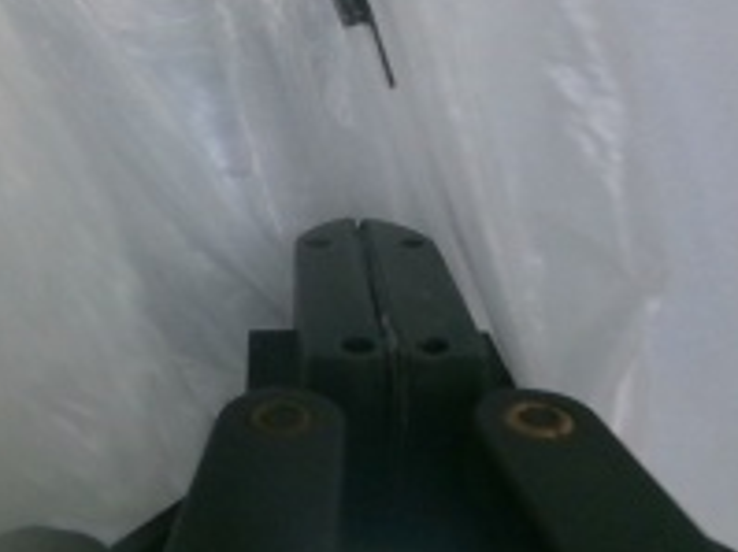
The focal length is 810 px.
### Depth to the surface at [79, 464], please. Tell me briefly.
The surface at [79, 464] appears at a camera distance of 9.1 centimetres.

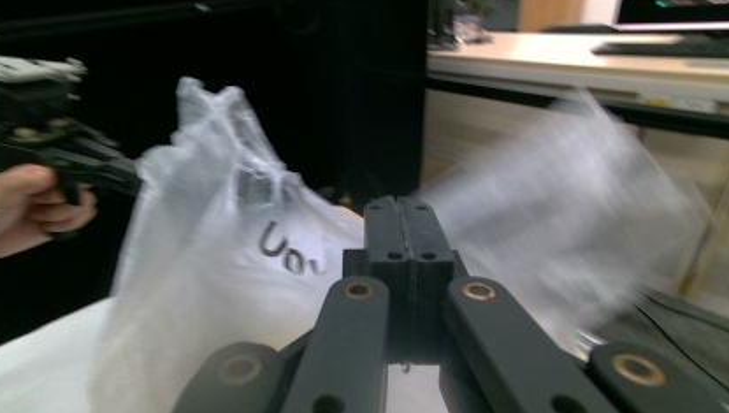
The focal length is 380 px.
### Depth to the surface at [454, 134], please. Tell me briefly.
The surface at [454, 134] appears at a camera distance of 172.3 centimetres.

